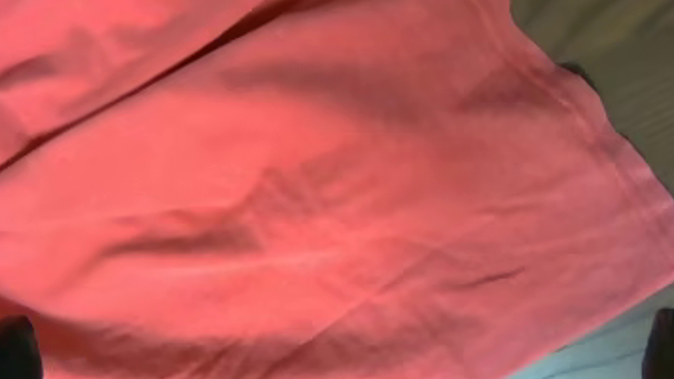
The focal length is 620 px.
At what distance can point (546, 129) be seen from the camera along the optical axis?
322 mm

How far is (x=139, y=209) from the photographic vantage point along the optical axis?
0.36 m

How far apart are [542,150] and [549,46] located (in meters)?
0.06

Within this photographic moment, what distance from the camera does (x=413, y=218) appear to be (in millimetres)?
342

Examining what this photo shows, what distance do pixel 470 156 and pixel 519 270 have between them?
2.73 inches

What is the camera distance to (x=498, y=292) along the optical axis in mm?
346

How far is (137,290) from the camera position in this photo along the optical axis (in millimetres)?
372

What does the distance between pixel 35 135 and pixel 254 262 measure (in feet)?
0.49

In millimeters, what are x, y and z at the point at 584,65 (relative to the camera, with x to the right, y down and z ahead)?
(128, -64, 313)

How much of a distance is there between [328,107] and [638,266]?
0.19 metres

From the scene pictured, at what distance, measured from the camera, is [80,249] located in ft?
1.22

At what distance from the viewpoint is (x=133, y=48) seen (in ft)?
1.11

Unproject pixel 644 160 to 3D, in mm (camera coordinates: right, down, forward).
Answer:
(161, -16, 320)

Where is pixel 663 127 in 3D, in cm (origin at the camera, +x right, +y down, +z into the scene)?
(16.9, -3.2, 31.5)

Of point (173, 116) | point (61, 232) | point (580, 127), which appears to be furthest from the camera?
point (61, 232)

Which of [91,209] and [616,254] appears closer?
[616,254]

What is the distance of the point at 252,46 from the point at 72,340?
0.698 ft

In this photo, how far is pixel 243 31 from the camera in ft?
1.08

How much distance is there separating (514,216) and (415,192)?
55mm

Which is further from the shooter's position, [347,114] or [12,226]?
[12,226]

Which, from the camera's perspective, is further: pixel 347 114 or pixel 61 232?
pixel 61 232

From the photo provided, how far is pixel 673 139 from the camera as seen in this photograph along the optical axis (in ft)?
1.04

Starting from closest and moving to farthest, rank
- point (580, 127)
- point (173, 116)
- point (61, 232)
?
point (580, 127)
point (173, 116)
point (61, 232)
